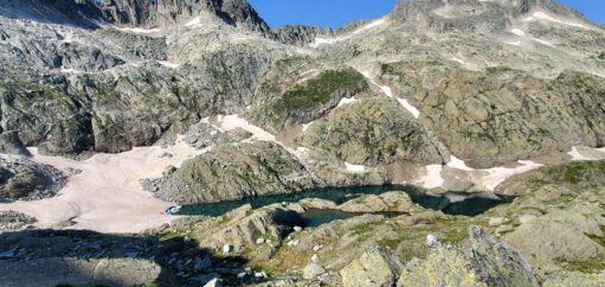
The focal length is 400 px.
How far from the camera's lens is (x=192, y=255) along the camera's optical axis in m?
34.7

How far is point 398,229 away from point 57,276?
91.6ft

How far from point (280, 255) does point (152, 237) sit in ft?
66.3

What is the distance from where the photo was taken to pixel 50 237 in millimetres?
41999

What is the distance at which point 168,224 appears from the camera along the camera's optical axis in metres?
63.9

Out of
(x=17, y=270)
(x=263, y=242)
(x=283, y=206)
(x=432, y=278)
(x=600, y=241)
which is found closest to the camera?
(x=432, y=278)

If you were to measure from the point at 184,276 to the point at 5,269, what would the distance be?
36.8ft

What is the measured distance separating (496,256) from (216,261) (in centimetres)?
2714

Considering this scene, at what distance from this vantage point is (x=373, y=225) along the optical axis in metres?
38.6

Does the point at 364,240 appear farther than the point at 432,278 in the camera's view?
Yes

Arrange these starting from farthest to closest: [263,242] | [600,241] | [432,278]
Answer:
1. [263,242]
2. [600,241]
3. [432,278]

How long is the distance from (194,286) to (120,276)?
736 cm

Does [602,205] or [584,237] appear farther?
[602,205]

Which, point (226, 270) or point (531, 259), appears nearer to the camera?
point (531, 259)

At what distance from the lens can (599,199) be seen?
36526 mm

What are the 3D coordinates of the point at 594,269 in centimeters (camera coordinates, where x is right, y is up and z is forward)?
(1332, -574, 1764)

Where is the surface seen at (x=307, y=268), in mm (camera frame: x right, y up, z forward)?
(347, -8013, 25739)

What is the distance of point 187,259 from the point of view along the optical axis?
33.6 meters

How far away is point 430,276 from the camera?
8.86 m

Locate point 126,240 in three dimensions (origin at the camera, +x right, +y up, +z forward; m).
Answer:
(-19.49, -10.71, 45.46)

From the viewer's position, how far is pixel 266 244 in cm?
3534

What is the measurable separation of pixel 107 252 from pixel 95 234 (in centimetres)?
2004

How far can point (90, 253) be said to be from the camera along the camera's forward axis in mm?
36482
